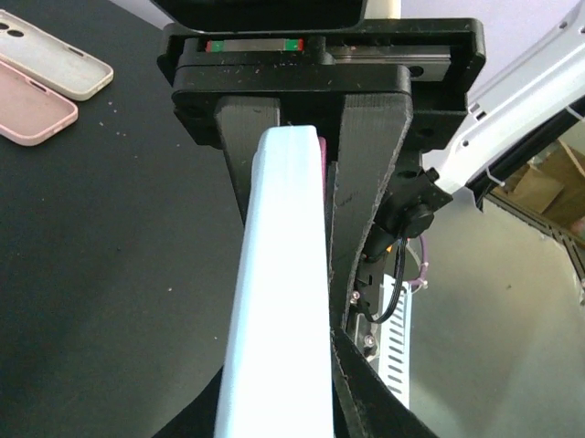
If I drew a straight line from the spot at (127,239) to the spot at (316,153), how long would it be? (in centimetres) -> 30.4 cm.
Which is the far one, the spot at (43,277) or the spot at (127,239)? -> The spot at (127,239).
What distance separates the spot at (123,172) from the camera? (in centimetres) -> 38.1 cm.
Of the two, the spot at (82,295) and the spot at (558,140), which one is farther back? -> The spot at (558,140).
